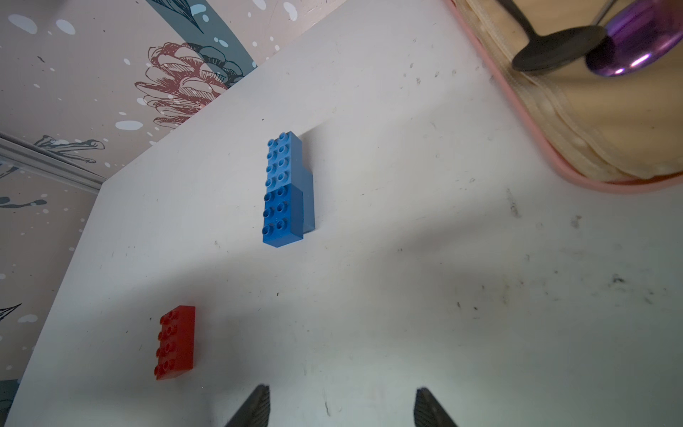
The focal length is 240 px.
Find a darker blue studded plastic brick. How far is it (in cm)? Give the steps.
Position in the image: (283, 212)
Edge pixels: (263, 215), (303, 215)
Size in pixels = 303 − 263 = 40 px
Actual size ≈ 3.4 cm
Depth = focal length × actual size ÷ size in pixels = 240 × 3.4 ÷ 40 = 20.4 cm
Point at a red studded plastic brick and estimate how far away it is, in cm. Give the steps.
Position in the image: (174, 352)
Edge pixels: (160, 342), (193, 343)
Size in pixels = √((193 − 160)² + (343 − 342)²) = 33 px
Actual size ≈ 3.5 cm
Depth = focal length × actual size ÷ size in pixels = 240 × 3.5 ÷ 33 = 25.5 cm
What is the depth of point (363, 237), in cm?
19.6
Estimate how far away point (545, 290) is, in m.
0.134
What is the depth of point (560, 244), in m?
0.135
